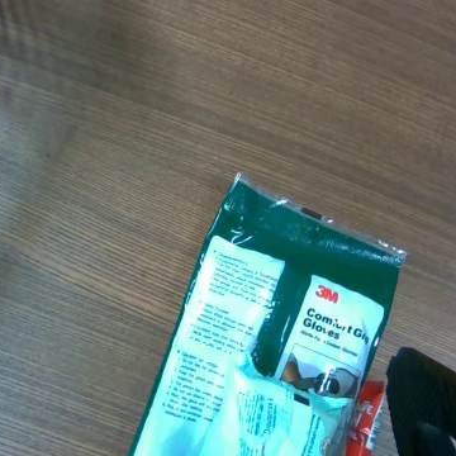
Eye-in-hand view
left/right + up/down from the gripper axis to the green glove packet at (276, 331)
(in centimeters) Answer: right 6.6cm / down 10.4cm
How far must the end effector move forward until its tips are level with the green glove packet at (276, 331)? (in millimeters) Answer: about 139mm
